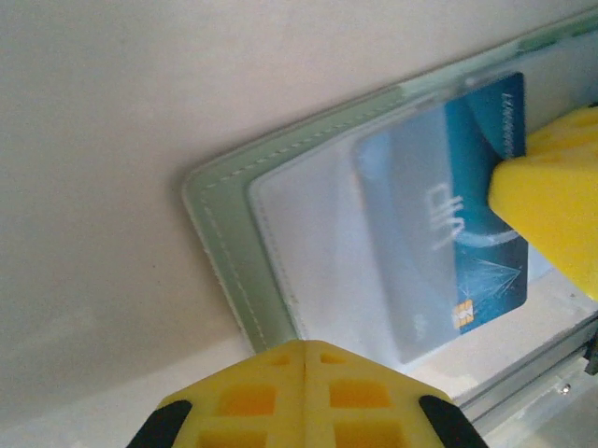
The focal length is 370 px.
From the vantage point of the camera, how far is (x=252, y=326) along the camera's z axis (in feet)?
0.335

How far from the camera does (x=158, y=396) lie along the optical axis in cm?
9.7

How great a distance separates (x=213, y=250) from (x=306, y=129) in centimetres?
3.5

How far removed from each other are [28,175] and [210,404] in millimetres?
50

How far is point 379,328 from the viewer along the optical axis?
0.124 meters

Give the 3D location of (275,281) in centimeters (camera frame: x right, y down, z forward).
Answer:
(-0.7, 1.6, 9.9)

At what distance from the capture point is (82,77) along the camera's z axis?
0.197ft

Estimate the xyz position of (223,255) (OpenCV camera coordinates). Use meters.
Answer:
(-0.018, 0.008, 0.088)

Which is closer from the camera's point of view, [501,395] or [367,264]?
[367,264]

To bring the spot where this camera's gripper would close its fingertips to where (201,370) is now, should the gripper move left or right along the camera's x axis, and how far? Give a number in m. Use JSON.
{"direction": "left", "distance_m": 0.028}

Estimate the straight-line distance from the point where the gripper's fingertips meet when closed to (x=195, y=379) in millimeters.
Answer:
32

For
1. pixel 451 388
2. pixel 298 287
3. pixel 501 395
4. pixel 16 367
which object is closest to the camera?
pixel 16 367

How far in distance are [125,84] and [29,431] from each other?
0.264ft

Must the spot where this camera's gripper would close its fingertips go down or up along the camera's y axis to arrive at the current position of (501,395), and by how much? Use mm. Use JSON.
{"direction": "down", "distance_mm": 78}

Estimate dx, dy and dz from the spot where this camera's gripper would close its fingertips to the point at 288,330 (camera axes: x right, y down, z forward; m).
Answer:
(-0.005, -0.003, 0.016)

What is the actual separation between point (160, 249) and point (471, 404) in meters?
0.217

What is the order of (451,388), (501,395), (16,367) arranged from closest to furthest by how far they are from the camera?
(16,367) → (451,388) → (501,395)

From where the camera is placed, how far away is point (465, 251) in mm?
121

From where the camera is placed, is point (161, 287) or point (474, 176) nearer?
point (161, 287)

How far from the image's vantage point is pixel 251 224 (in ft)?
0.288

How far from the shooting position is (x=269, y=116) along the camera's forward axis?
0.079 metres

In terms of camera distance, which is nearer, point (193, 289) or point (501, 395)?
point (193, 289)

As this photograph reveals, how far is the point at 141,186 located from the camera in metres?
0.072

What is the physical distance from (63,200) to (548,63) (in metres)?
0.140

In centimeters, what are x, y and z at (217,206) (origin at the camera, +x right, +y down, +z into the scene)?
(-1.8, -0.4, 8.2)

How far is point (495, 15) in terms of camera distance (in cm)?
9.7

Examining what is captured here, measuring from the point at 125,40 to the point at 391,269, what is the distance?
0.090m
